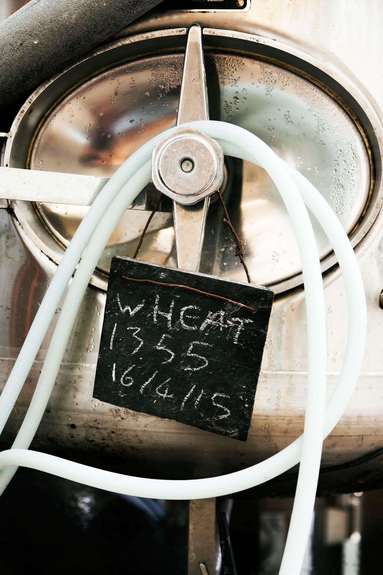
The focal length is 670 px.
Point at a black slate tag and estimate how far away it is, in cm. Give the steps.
Pixel: (182, 346)
Endpoints: (107, 299), (255, 391)
Apparent span = √((255 − 107)² + (391 − 299)²) = 174 px
True span ≈ 19.9 cm
Depth = focal length × true span / apparent span = 670 × 19.9 / 174 = 76.6 cm
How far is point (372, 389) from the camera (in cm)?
82.2
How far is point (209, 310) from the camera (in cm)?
75.5
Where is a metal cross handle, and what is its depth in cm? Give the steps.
Pixel: (190, 159)
Endpoints: (187, 269), (193, 24)
Apparent span = √((193 − 187)² + (269 − 24)²) = 245 px
True span ≈ 27.0 cm
Depth = focal length × true span / apparent span = 670 × 27.0 / 245 = 73.8 cm
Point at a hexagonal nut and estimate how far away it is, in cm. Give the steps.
Pixel: (187, 166)
Endpoints: (187, 127), (188, 205)
Apparent span = √((188 − 187)² + (205 − 127)²) = 78 px
True span ≈ 8.4 cm
Depth = focal length × true span / apparent span = 670 × 8.4 / 78 = 72.2 cm
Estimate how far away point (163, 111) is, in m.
0.879
